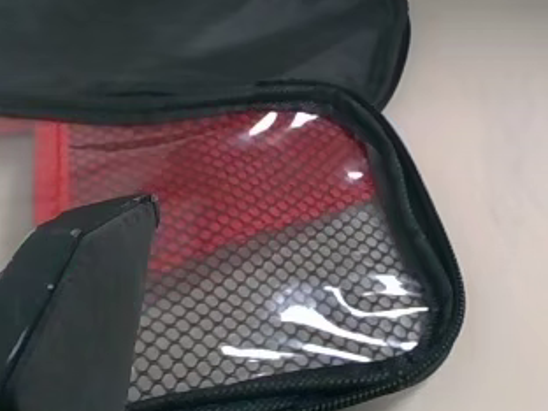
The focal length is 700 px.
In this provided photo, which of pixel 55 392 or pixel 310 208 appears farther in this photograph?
pixel 310 208

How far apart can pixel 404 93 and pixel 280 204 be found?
3.19 inches

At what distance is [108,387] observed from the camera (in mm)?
82

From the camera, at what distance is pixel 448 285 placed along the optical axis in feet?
0.669

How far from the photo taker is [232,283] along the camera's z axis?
20.7cm

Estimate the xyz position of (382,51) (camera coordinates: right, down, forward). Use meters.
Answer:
(0.046, -0.065, 0.286)

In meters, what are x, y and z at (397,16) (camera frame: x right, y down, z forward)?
(0.055, -0.084, 0.298)

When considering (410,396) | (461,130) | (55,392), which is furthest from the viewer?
(461,130)

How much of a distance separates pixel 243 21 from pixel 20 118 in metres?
0.103

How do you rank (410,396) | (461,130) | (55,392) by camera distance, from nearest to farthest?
(55,392) < (410,396) < (461,130)

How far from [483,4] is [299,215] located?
156 mm

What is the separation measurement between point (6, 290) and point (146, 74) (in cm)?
21.4

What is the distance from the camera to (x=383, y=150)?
0.238 metres

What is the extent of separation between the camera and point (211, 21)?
0.301 m

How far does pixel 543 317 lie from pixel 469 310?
22 millimetres

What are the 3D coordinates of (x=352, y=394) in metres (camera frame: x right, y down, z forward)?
(0.020, 0.048, 0.179)

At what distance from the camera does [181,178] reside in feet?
0.759

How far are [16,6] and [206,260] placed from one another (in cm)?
16.8

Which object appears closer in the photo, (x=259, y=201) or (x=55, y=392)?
(x=55, y=392)

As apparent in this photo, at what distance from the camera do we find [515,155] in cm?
24.9

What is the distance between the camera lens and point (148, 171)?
235mm

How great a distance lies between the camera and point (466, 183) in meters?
0.241
